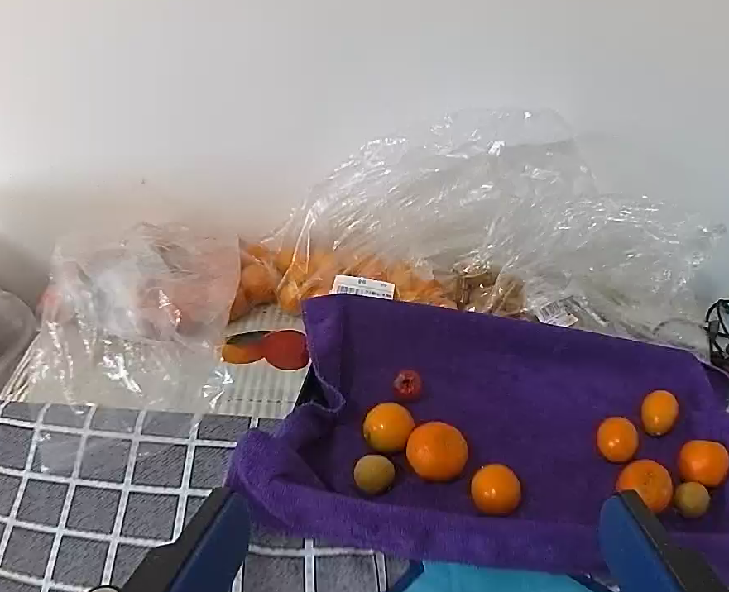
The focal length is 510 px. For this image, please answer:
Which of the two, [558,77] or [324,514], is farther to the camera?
[558,77]

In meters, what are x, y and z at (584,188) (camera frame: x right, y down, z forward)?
(0.217, -0.113, 0.471)

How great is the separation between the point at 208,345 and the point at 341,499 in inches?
6.31

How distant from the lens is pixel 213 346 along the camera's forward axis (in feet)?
1.175

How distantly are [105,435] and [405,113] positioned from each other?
0.385 m

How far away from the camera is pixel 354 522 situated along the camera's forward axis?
265mm

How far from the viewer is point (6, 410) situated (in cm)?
31.7

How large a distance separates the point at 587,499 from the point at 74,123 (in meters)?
0.595

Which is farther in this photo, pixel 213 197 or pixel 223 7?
pixel 213 197

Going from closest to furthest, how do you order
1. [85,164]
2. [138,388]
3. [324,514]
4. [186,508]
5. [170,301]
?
1. [324,514]
2. [186,508]
3. [138,388]
4. [170,301]
5. [85,164]

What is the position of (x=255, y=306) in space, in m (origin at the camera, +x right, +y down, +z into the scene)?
(-0.106, 0.009, 0.485)

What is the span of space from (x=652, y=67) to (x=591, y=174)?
0.143 metres

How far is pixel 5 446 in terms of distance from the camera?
11.74 inches

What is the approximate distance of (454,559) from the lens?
0.855 ft

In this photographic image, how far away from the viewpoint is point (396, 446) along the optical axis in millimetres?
320

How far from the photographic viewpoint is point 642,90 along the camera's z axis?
45.0 cm

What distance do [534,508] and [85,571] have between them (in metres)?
0.289

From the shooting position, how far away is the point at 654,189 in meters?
0.503

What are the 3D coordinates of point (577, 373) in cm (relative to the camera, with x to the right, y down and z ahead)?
(18.2, 6.4, 40.6)

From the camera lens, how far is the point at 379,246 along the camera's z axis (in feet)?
1.556

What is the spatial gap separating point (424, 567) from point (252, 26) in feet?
1.543

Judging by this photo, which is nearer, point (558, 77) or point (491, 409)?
point (491, 409)

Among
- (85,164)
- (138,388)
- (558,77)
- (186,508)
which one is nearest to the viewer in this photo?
(186,508)
